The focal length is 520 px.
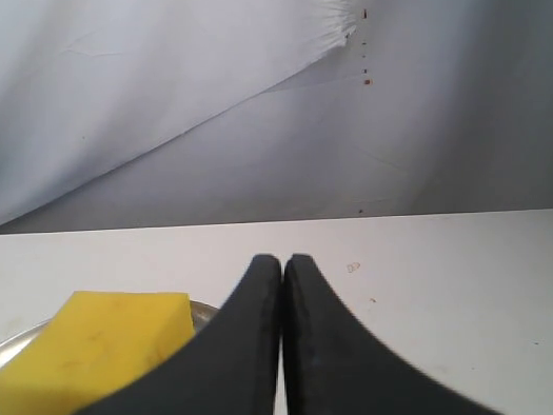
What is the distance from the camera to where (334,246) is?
0.642 m

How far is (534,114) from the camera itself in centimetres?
79.4

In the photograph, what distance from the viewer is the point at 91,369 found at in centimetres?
37.2

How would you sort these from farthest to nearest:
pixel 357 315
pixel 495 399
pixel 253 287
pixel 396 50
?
pixel 396 50, pixel 357 315, pixel 495 399, pixel 253 287

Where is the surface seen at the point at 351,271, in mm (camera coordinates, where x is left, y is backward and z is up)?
(-84, -588, -71)

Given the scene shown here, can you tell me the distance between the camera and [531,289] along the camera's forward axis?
53.6 cm

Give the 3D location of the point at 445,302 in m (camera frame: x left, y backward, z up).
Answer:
(-0.166, -0.522, -0.093)

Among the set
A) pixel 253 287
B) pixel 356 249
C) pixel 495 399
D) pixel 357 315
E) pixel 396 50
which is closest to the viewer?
pixel 253 287

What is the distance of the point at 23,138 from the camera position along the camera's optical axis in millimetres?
820

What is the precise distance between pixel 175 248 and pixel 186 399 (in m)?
0.619

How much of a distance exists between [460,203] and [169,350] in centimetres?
60.3

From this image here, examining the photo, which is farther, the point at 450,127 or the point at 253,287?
the point at 450,127

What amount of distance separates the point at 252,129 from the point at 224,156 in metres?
0.065

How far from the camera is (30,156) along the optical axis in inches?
32.92

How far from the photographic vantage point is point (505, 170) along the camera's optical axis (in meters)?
0.836

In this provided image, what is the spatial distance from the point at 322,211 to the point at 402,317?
0.385 m

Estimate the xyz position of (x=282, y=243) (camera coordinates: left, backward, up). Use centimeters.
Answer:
(-0.8, -66.0, -4.6)

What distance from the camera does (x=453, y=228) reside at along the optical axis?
0.666 metres

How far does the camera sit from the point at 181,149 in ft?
2.722

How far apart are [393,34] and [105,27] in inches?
16.35

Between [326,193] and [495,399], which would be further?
[326,193]

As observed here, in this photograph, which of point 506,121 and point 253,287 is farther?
point 506,121

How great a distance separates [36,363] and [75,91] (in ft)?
1.667
